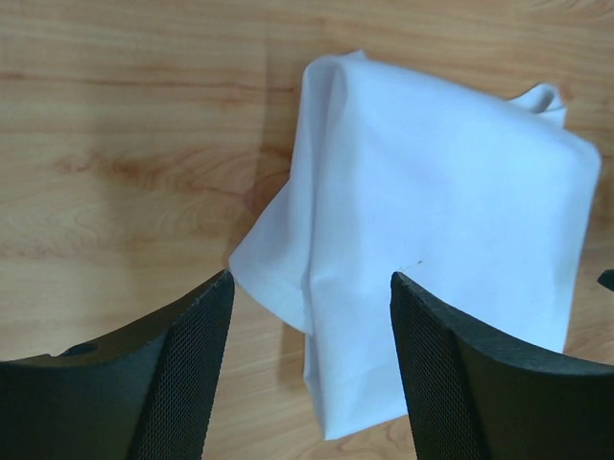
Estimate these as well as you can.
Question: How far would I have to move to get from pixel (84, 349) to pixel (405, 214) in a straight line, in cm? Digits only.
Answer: 17.6

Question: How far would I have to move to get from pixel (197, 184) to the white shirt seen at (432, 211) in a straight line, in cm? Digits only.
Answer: 13.7

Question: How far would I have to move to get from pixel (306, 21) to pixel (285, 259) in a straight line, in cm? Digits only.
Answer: 13.3

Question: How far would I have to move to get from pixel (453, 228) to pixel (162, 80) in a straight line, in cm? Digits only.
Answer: 18.7

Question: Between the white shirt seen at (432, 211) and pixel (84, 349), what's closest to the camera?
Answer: pixel (84, 349)

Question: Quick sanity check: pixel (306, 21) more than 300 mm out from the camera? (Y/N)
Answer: N

